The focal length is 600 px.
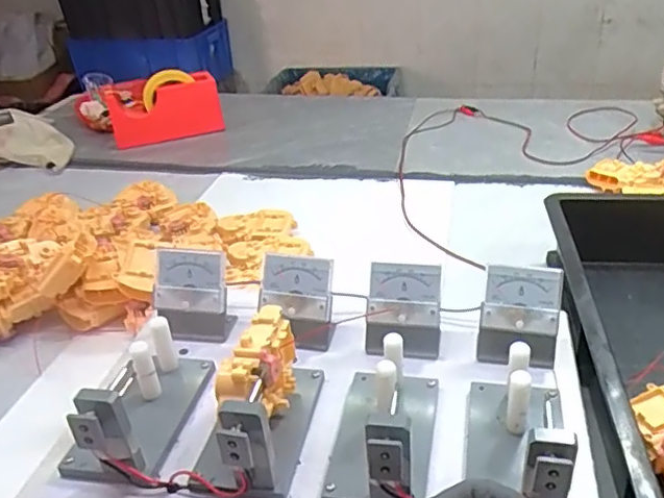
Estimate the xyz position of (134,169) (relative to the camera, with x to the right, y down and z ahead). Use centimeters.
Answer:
(-33.5, -13.7, 106.9)

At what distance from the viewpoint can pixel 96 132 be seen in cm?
123.5

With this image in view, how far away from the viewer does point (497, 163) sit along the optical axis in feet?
3.461

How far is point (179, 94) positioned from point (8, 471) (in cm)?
77.0

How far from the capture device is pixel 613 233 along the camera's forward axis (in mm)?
715

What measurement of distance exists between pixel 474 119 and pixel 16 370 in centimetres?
94.0

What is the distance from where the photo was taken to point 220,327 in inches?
21.82

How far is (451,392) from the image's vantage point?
0.486 m

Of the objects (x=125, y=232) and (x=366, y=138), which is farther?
(x=366, y=138)

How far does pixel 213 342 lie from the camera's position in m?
0.558

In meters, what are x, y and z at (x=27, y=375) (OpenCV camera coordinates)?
(-0.314, 0.131, 0.659)

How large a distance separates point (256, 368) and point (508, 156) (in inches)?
31.22

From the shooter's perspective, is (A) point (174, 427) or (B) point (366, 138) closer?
(A) point (174, 427)

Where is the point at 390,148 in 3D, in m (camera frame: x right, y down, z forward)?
(0.110, -0.187, 1.114)

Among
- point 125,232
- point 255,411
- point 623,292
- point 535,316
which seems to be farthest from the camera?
point 125,232

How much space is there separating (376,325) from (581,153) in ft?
2.359

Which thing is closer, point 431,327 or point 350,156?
point 431,327

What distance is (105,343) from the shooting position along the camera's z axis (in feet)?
2.222

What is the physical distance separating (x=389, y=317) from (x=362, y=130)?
2.464ft

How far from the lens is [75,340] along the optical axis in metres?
0.681

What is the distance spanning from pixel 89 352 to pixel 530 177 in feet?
2.296

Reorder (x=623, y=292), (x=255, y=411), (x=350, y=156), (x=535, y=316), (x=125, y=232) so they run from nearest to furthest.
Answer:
1. (x=255, y=411)
2. (x=535, y=316)
3. (x=623, y=292)
4. (x=125, y=232)
5. (x=350, y=156)

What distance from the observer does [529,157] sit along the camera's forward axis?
3.463 ft
